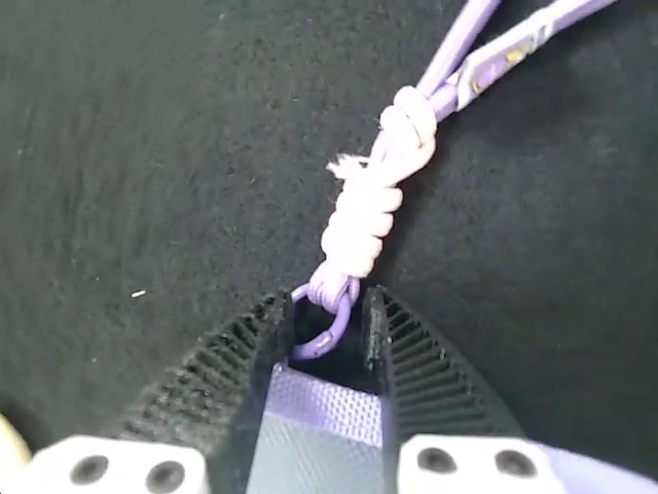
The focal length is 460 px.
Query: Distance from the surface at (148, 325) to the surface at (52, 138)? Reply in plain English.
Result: That's roughly 0.070 m.
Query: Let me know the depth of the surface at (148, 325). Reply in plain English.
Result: Roughly 0.154 m.
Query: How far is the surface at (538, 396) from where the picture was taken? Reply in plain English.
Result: Looks like 0.140 m.
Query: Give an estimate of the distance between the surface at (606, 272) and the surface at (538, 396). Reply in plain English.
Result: approx 0.042 m
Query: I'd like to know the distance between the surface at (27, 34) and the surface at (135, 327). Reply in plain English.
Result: Best guess: 0.108 m.
